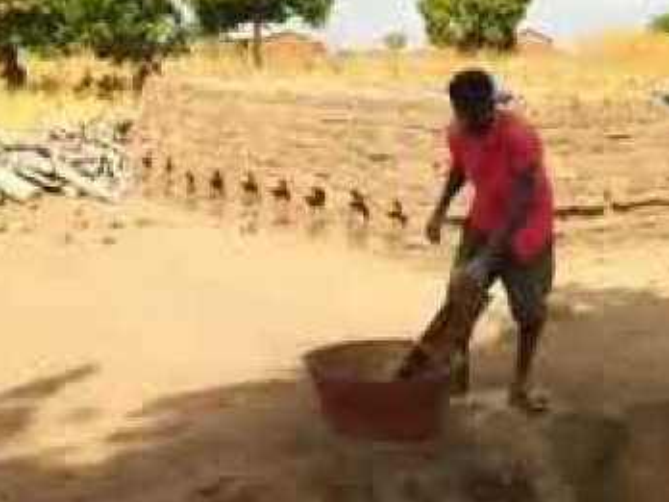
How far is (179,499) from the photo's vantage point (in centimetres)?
563

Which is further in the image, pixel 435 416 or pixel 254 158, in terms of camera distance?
pixel 254 158

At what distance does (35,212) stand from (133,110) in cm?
336

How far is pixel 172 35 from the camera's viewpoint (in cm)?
2668

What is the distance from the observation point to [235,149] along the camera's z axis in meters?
13.2

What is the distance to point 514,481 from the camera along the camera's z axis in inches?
245

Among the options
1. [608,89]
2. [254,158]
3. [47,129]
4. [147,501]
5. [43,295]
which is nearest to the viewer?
[147,501]

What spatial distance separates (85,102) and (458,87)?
679 inches

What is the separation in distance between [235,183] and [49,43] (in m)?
13.5

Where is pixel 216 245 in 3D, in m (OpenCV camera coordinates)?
(-0.96, -0.05, 12.09)

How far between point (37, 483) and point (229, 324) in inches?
123

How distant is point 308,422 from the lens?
668 centimetres

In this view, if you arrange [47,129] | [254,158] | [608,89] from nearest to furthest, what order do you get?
[254,158] < [47,129] < [608,89]

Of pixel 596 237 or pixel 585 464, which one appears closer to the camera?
pixel 585 464

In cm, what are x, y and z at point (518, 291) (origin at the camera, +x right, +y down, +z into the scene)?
(80, 18, 632)

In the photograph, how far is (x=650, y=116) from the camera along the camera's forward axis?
456 inches

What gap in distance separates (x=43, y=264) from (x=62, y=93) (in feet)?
50.6

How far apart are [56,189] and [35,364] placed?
23.6 feet

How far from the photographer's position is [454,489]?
606 cm

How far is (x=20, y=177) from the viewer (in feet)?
48.9

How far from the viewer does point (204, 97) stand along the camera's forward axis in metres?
13.7

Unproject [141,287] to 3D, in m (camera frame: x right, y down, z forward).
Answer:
(-1.34, 0.26, 10.34)
